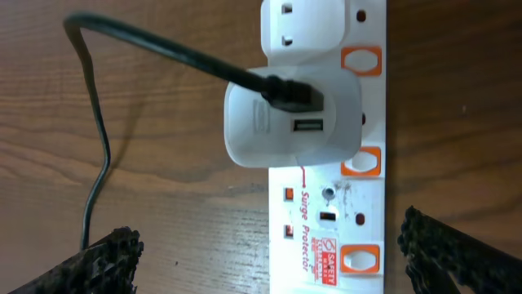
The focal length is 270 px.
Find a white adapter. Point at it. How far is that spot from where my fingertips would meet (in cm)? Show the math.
Where the fingertips would meet: pixel (257, 243), depth ~ 9.5 cm
White adapter: pixel (276, 138), depth ~ 12.4 cm
Ahead = object depth - fingertip depth = 12.4 - 9.5 = 2.9 cm
Right of the fingertips ~ 0.8 cm
Down from the fingertips ~ -3.8 cm
Total distance = sqrt(ahead**2 + right**2 + down**2) = sqrt(2.9**2 + 0.8**2 + (-3.8)**2) = 4.8 cm
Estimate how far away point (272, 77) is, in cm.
8.4
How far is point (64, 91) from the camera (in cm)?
25.8
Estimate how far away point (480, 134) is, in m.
0.145
